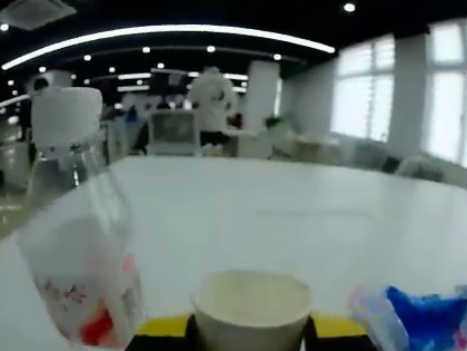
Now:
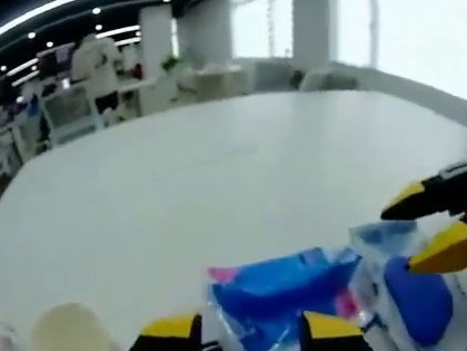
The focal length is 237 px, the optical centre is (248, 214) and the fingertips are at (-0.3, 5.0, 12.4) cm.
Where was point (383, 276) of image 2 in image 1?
out of view
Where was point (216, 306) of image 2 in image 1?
[389, 309]
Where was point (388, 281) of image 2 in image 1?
out of view
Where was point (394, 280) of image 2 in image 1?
out of view
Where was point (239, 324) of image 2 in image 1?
[405, 330]
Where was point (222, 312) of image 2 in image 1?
[393, 315]
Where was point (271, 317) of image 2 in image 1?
[417, 333]
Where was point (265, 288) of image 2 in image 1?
[420, 304]
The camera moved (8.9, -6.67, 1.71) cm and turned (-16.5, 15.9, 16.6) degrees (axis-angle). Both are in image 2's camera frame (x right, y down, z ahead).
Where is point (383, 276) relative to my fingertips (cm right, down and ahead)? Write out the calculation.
Match in image 1: out of view, so can't triangulate
Depth ≈ 21.6 cm
Right of the camera ≈ 14.4 cm
Down from the camera ≈ 6.6 cm
From the fingertips = (right, down, depth) - fingertips = (14.4, 6.6, 21.6) - (-0.3, 5.0, 12.4) = (14.7, 1.6, 9.2) cm
If I closed now, would that point be between the fingertips? no
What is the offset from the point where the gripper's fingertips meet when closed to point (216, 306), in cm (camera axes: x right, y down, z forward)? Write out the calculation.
Match in image 1: (389, 309)
Lens distortion: large, but it has little effect on this depth
Corrected for the turn = (389, 309) rotated by (16.5, -15.9, -16.6) degrees = (315, 202)
Parallax in y = 202 - 306 = -104 px
Pixels from centre = 202 - 214 = -12 px
Depth = (focal length * move down - pixels from centre * move ahead) / parallax = (237 * (-6.67) - (-12) * 1.71) / (-104) = (-1580.79 - (-20.52)) / (-104) = -1560.27 / (-104) = 15.0 cm
Right of the camera ≈ -2.1 cm
Down from the camera ≈ 6.2 cm
From the fingertips = (right, down, depth) - fingertips = (-2.1, 6.2, 15.0) - (-0.3, 5.0, 12.4) = (-1.8, 1.2, 2.6) cm
If I closed now, would that point be between the fingertips? no
